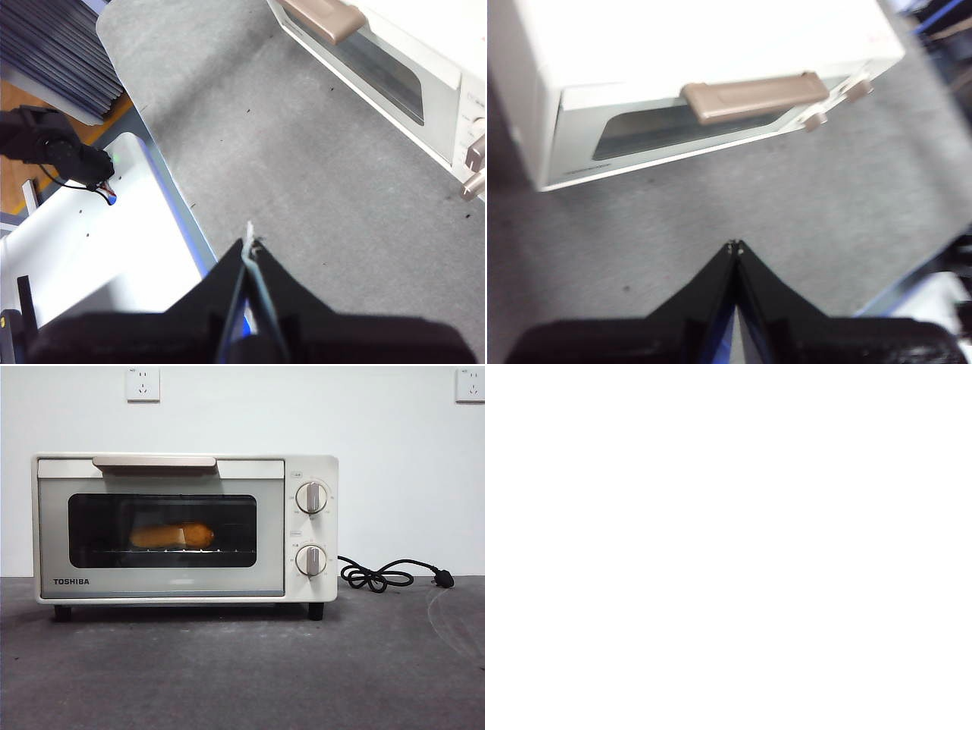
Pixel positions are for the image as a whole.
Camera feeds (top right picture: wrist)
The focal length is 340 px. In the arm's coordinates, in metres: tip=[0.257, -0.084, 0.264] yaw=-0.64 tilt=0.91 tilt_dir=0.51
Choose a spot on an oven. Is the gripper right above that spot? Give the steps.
Oven: at (677, 46)
Going straight down, the gripper lands at: (610, 319)
Gap right in the image: about -0.017 m (measured parallel to the ground, though from here the point appears right of the landing spot)
Gap up in the image: about 0.145 m
Image right, in the arm's axes = (cos(yaw), sin(yaw)) = (cos(-0.64), sin(-0.64)) = (0.802, -0.597)
Image up, in the arm's axes = (-sin(yaw), cos(yaw)) = (0.597, 0.802)
Move = gap right * image right + gap up * image up = -0.017 * (0.802, -0.597) + 0.145 * (0.597, 0.802) = (0.073, 0.126) m
New position = tip + move = (0.257, -0.084) + (0.073, 0.126) = (0.330, 0.042) m
Length of the move = sqrt(0.073^2 + 0.126^2) = 0.146 m
Lined up (within 0.02 m)? 0.146 >= 0.02, so no
